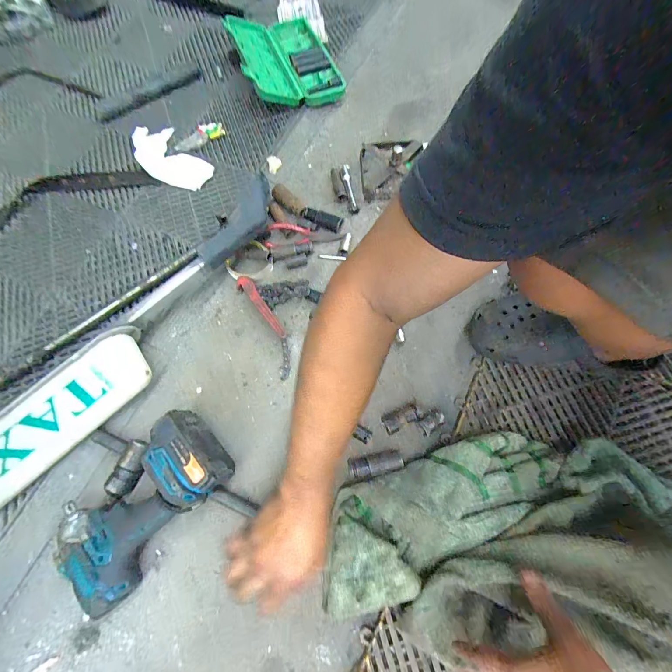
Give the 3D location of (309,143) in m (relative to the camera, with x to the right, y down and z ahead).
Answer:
(-0.059, -0.421, 0.717)

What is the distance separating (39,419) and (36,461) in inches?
2.39

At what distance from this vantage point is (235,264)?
604mm

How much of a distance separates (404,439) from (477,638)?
0.23 m

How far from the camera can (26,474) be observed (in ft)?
1.48

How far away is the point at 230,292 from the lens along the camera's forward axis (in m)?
0.59

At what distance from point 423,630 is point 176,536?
1.129ft

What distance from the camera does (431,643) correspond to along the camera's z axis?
0.39m

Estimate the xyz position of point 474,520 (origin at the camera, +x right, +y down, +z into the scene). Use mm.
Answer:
(175, 234, 416)

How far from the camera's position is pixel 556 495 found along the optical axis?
429mm

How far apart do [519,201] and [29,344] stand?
74.8cm

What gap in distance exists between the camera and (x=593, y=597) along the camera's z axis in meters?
0.33

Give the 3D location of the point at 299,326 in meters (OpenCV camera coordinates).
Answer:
(-0.065, -0.017, 0.567)

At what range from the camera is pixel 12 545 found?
452 millimetres

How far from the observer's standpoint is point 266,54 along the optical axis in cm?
74.4

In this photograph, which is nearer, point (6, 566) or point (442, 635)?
point (442, 635)

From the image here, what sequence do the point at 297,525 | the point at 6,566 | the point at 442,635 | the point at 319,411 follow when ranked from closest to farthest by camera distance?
the point at 319,411, the point at 297,525, the point at 442,635, the point at 6,566

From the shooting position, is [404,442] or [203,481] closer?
[203,481]

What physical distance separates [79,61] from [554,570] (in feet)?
4.72

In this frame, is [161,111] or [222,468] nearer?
[222,468]

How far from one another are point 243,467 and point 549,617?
1.298 ft

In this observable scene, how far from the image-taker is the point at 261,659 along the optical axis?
417 mm

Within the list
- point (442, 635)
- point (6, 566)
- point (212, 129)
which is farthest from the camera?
point (212, 129)
